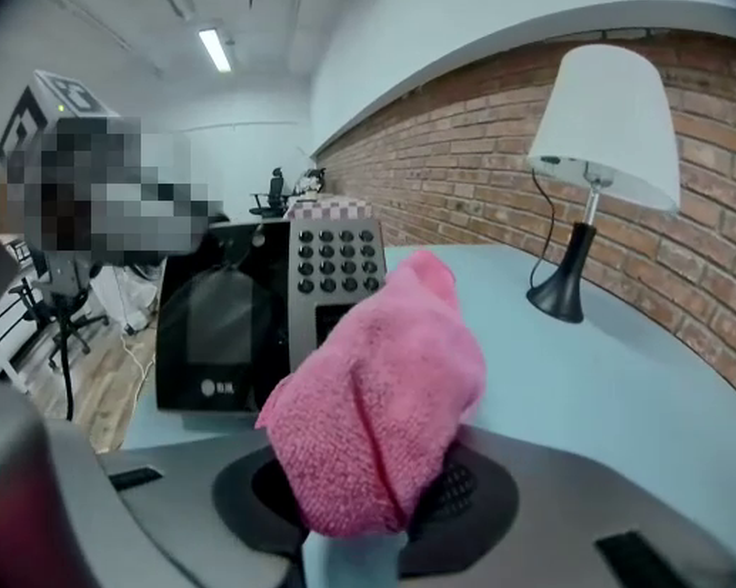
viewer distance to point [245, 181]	3.29 m
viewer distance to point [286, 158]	3.35 m
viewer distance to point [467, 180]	0.71 m
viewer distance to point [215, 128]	2.70 m
